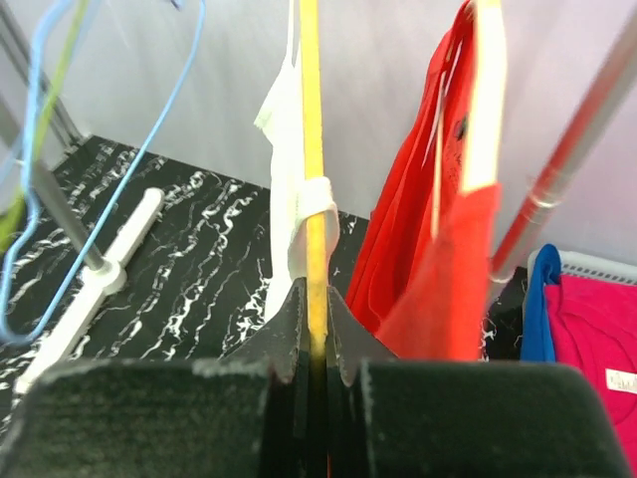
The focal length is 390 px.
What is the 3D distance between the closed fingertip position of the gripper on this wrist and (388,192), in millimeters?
292

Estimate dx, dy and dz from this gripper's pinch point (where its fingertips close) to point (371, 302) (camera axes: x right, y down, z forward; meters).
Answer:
(0.051, 0.040, 0.244)

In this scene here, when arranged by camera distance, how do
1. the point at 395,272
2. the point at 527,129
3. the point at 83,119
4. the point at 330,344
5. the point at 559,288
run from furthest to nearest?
the point at 83,119
the point at 559,288
the point at 527,129
the point at 395,272
the point at 330,344

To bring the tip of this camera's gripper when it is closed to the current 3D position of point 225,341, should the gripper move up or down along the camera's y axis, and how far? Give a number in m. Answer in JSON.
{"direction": "down", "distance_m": 0.126}

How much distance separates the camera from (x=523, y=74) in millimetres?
444

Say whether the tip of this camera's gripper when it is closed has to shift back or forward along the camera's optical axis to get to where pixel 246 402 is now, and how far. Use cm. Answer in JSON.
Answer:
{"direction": "back", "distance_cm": 11.0}

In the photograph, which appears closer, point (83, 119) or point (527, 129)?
point (527, 129)

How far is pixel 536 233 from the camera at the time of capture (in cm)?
31.0

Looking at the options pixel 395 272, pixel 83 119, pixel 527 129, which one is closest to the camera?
pixel 395 272

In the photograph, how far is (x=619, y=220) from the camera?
0.559m

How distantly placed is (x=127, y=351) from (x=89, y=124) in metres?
0.514

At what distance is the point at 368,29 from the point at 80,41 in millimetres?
491

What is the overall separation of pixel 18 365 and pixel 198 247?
0.298 meters

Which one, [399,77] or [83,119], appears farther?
[83,119]

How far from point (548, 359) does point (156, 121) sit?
0.740 m

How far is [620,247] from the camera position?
1.948ft

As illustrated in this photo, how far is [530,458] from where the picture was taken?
0.029 meters

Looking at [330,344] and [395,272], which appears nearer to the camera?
[330,344]

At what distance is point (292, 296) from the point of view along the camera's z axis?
12.6 centimetres

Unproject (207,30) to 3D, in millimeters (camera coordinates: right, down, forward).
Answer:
(-160, -297, 539)

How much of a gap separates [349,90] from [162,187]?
418 millimetres

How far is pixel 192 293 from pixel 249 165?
0.858 ft

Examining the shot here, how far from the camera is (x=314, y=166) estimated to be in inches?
4.25

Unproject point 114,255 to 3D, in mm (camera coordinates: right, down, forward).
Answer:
(-336, 20, 628)

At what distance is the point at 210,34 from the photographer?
0.543m

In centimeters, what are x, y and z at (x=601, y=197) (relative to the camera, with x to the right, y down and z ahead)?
(39.3, -6.4, 54.2)

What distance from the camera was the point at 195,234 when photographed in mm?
688
